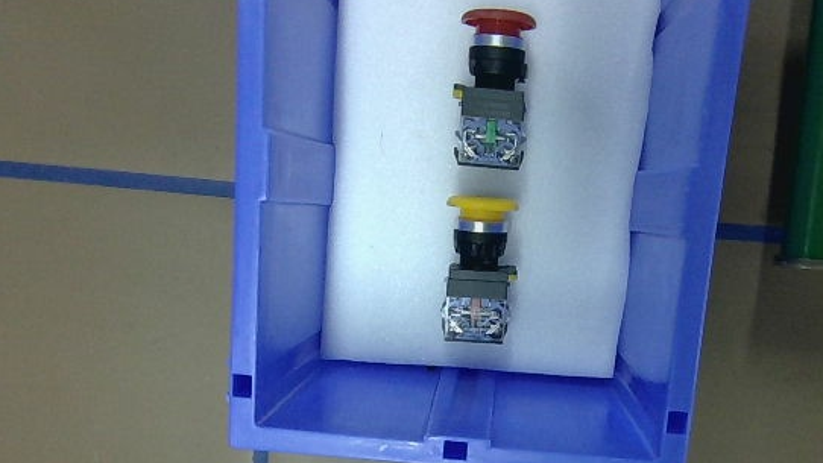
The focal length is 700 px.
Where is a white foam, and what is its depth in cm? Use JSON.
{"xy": [403, 38], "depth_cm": 38.2}
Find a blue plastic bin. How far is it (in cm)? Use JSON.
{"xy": [620, 428], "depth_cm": 34.3}
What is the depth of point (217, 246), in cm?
43.3
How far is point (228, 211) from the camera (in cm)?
43.0
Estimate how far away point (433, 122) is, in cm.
38.9
